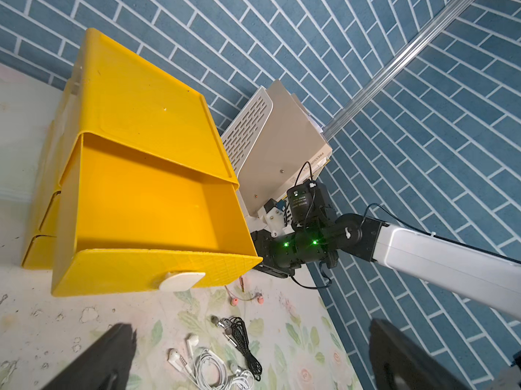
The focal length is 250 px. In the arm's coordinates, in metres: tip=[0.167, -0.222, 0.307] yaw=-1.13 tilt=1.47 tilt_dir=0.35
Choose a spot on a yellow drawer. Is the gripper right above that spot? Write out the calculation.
Yellow drawer: at (134, 269)
Going straight down, the gripper lands: below the picture
Error right in the picture ~ -0.022 m
Error up in the picture ~ 0.078 m
Picture right, in the arm's axes = (cos(yaw), sin(yaw)) = (cos(-1.13), sin(-1.13)) = (0.427, -0.904)
Picture up, in the arm's axes = (-sin(yaw), cos(yaw)) = (0.904, 0.427)
Move = error right * picture right + error up * picture up = -0.022 * (0.427, -0.904) + 0.078 * (0.904, 0.427) = (0.061, 0.053) m
Goal = tip + move = (0.167, -0.222) + (0.061, 0.053) = (0.228, -0.169) m
Distance to move = sqrt(0.061**2 + 0.053**2) = 0.081 m
Lined up (within 0.02 m)? 0.081 >= 0.02, so no
